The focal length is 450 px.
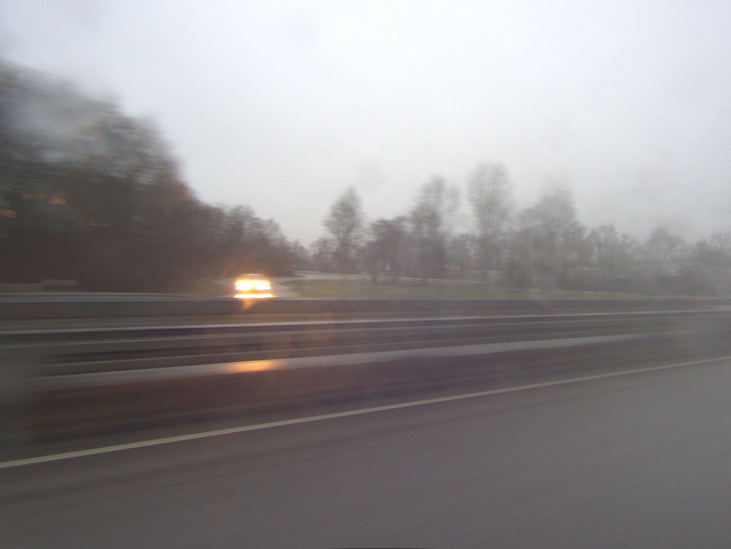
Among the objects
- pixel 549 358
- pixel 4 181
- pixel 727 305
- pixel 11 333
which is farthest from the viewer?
pixel 4 181

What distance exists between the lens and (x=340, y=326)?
20.9 ft

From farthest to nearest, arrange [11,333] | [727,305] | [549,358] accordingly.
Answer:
[727,305]
[549,358]
[11,333]

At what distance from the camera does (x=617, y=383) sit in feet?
21.4

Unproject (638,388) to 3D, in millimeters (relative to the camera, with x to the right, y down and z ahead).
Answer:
(3955, 1580, 6330)

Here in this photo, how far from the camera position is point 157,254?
116 feet

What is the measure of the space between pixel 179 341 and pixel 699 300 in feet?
40.8

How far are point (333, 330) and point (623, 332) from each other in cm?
733

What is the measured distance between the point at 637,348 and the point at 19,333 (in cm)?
1027

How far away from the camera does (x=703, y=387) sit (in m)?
6.23

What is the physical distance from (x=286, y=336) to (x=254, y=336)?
1.35ft

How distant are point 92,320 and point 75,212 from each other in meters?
22.3

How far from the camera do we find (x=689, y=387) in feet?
20.3

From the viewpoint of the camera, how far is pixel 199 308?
546cm

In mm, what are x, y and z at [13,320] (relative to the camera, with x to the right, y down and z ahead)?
(-3548, 449, 4705)

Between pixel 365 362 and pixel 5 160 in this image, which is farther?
pixel 5 160

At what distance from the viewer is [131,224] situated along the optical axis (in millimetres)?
38033

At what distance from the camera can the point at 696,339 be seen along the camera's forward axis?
34.4 ft

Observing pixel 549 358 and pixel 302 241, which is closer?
pixel 549 358

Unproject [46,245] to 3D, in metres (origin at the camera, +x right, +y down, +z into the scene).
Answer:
(-16.64, -1.44, 24.28)

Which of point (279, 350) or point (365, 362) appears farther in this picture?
point (365, 362)

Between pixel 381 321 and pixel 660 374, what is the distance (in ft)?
15.5

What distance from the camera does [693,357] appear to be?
877cm
